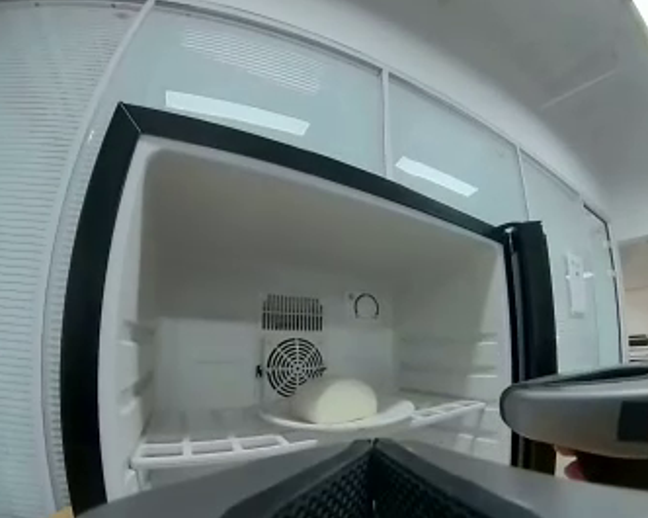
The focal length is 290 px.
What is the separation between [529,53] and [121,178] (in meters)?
2.937

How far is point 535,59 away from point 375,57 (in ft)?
5.591

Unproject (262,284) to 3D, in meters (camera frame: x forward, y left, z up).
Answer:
(0.379, 0.079, -0.032)

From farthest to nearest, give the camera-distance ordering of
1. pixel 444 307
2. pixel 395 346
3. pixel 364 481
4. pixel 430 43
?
pixel 430 43, pixel 395 346, pixel 444 307, pixel 364 481

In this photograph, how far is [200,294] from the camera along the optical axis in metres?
0.342

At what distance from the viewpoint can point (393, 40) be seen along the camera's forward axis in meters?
1.423

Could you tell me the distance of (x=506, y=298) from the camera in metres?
0.296

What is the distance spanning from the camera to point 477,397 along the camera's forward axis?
0.960 ft

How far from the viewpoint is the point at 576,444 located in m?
0.085

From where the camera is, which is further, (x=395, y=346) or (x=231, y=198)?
(x=395, y=346)

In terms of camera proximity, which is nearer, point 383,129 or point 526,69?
point 383,129

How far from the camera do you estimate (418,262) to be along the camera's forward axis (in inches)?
14.32

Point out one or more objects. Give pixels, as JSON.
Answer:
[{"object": "plate", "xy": [393, 413]}]

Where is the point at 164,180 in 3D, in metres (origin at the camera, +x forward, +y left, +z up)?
(0.185, 0.104, 0.052)

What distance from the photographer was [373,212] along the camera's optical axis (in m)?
0.242

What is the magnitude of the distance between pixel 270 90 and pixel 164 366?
1047mm

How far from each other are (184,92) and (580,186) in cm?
305.9

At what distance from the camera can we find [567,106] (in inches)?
80.62
